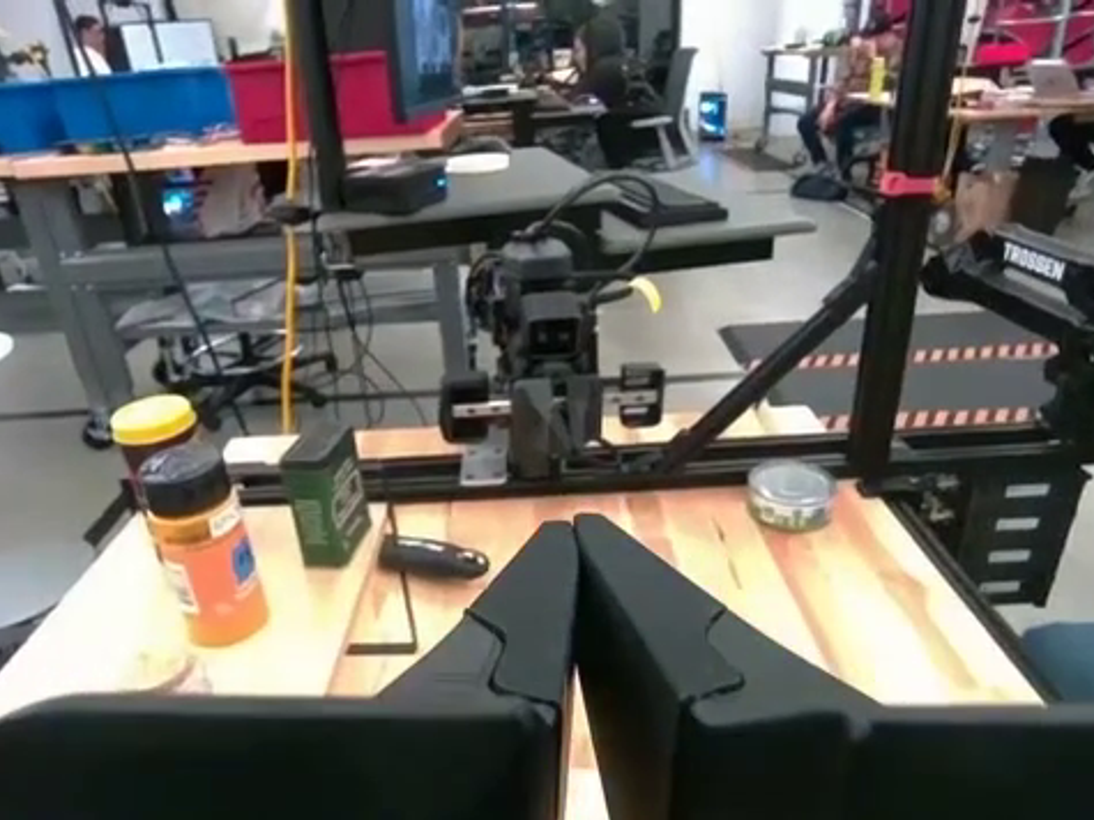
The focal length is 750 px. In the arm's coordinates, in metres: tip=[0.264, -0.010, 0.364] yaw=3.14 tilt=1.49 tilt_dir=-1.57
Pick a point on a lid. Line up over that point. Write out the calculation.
Lid: pixel (155, 418)
Going straight down, the gripper lands: below the image
Offset right in the image ≈ -0.244 m
Offset up in the image ≈ 0.335 m
Image right, in the arm's axes = (cos(yaw), sin(yaw)) = (cos(3.14), sin(3.14)) = (-1.000, 0.002)
Image up, in the arm's axes = (-sin(yaw), cos(yaw)) = (-0.002, -1.000)
Move = offset right · image right + offset up · image up = -0.244 · (-1.000, 0.002) + 0.335 · (-0.002, -1.000) = (0.243, -0.335) m
Goal = tip + move = (0.264, -0.010) + (0.243, -0.335) = (0.507, -0.345) m
Length of the move = √(0.243² + (-0.335)²) = 0.414 m
Already lined up (within 0.02 m)? 0.414 ≥ 0.02, so no
